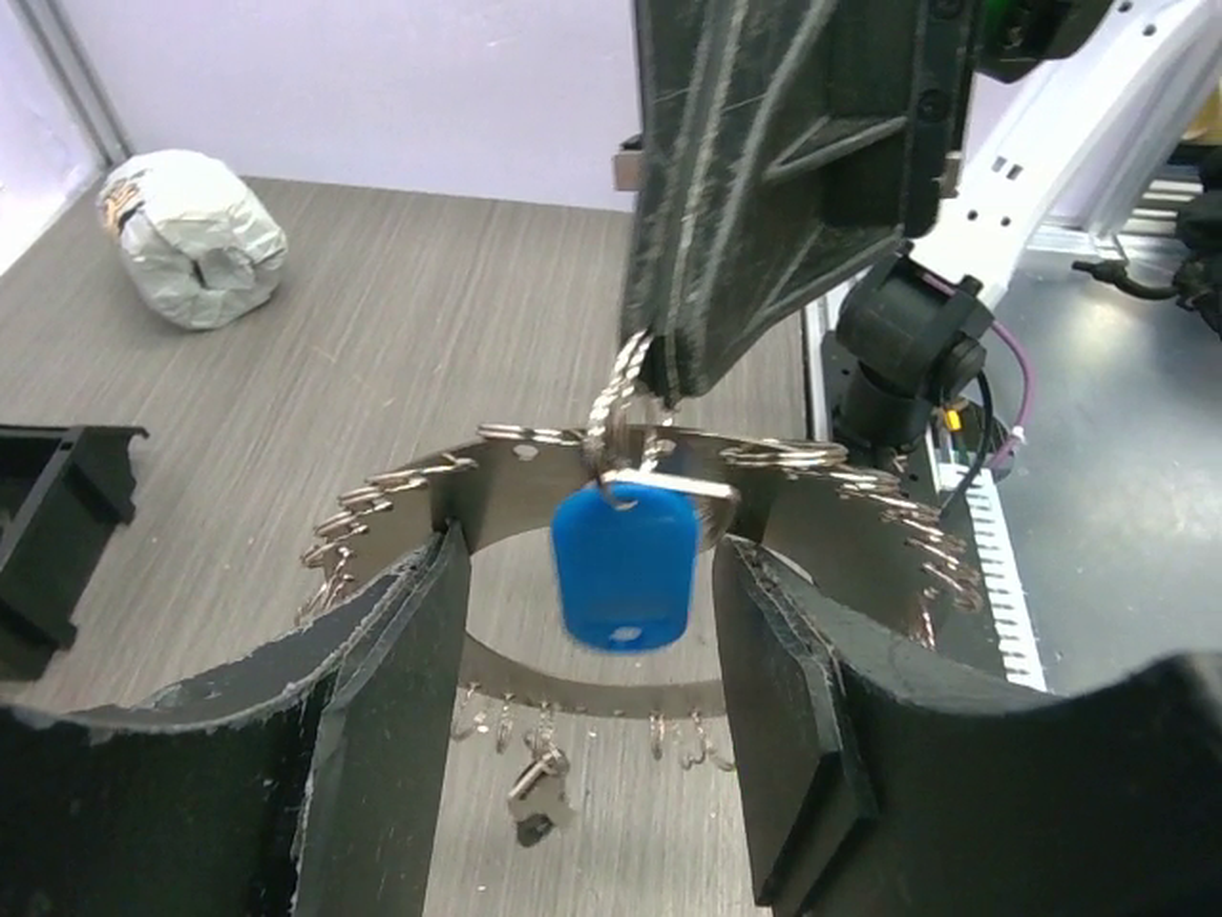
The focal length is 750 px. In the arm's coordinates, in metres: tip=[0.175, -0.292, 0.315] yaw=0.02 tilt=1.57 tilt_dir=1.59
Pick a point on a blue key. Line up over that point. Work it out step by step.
Blue key: pixel (625, 549)
Spot straight below the gripper: (595, 554)
Gap right in the image ≈ 0.006 m
Gap up in the image ≈ -0.015 m
Image right, in the arm's axes = (cos(yaw), sin(yaw)) = (cos(0.02), sin(0.02)) = (1.000, 0.020)
Image up, in the arm's axes = (-sin(yaw), cos(yaw)) = (-0.020, 1.000)
Move = gap right · image right + gap up · image up = 0.006 · (1.000, 0.020) + (-0.015) · (-0.020, 1.000) = (0.006, -0.015) m
Target = tip + move = (0.175, -0.292) + (0.006, -0.015) = (0.181, -0.307) m
Distance to move = √(0.006² + (-0.015)²) = 0.016 m
Already lined up (within 0.02 m)? 0.016 < 0.02, so yes
